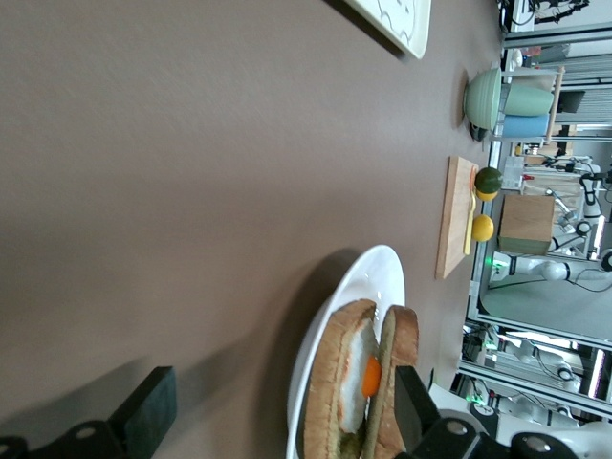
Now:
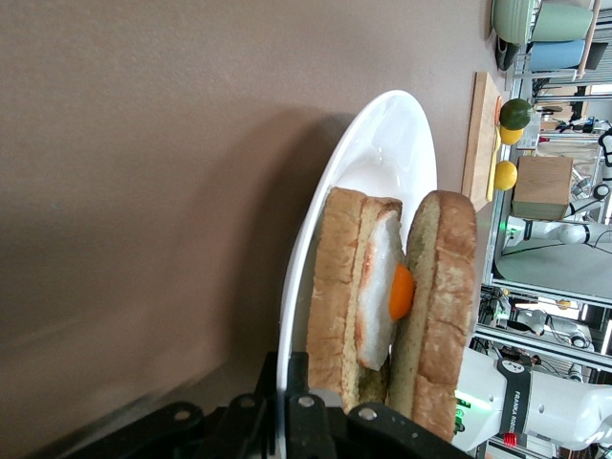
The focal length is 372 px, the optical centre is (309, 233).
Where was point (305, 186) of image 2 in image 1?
[305, 313]
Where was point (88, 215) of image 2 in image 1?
[196, 376]
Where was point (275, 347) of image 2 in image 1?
[283, 422]
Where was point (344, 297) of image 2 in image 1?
[330, 391]
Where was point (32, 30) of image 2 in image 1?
[183, 301]
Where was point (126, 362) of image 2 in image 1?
[205, 449]
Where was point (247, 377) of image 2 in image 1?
[265, 445]
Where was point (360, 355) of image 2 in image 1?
[341, 425]
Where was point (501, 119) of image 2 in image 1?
[476, 184]
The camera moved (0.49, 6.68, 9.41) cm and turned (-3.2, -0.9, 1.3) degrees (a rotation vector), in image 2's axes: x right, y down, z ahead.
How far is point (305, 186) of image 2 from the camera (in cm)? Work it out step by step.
Same point in image 1: (305, 313)
Lens distortion: small
Corrected for the turn = (305, 313) rotated by (3.2, 0.9, -1.3) degrees = (312, 292)
Parallax in y = 292 − 186 = 106 px
Pixels from centre = 292 − 233 = 59 px
Depth = (focal length × move down − pixels from centre × move ahead) / parallax = (372 × 6.68 − 59 × 9.41) / 106 = (2484.96 − 555.19) / 106 = 1929.77 / 106 = 18.2 cm
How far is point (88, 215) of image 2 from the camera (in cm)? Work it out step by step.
Same point in image 1: (196, 376)
Lens distortion: small
Corrected for the turn = (196, 376) rotated by (3.2, 0.9, -1.3) degrees = (207, 354)
Parallax in y = 354 − 215 = 139 px
Pixels from centre = 354 − 233 = 121 px
Depth = (focal length × move down − pixels from centre × move ahead) / parallax = (372 × 6.68 − 121 × 9.41) / 139 = (2484.96 − 1138.61) / 139 = 1346.35 / 139 = 9.7 cm
